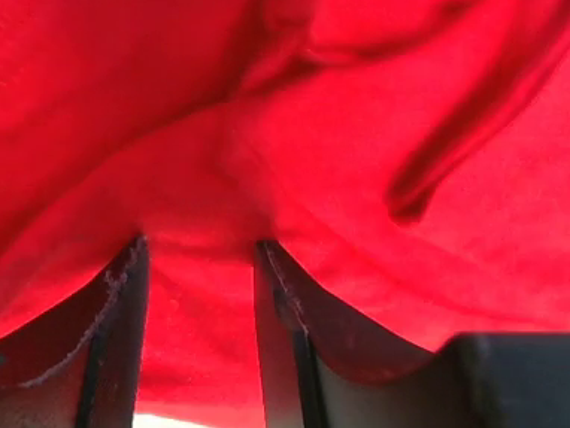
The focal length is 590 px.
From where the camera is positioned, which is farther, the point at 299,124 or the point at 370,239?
the point at 370,239

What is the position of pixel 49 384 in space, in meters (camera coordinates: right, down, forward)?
(-0.023, 0.017, 0.057)

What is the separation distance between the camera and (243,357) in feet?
0.558

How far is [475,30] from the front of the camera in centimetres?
12.6

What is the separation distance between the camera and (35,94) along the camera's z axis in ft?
0.360

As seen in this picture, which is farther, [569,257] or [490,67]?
[569,257]

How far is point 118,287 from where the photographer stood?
105 mm

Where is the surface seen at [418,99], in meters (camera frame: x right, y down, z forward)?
(0.029, -0.025, 0.131)

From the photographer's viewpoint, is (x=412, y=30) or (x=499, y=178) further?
(x=499, y=178)

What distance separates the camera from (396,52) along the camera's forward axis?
0.407ft

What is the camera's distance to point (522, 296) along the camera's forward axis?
7.24 inches

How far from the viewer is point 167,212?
0.133m

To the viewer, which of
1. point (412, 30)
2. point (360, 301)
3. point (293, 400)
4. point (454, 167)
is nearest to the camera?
point (293, 400)

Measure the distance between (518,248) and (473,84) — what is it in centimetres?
5.6

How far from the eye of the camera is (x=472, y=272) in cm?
17.1

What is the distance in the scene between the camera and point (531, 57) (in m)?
0.132

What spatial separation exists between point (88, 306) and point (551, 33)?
110mm

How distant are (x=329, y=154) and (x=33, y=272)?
72 millimetres

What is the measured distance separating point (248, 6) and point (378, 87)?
33mm

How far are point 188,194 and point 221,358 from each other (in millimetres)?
58

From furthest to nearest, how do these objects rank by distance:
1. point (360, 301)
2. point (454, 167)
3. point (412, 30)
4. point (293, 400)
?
point (360, 301), point (454, 167), point (412, 30), point (293, 400)

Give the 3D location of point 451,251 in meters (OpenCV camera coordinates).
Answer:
(0.043, 0.010, 0.160)
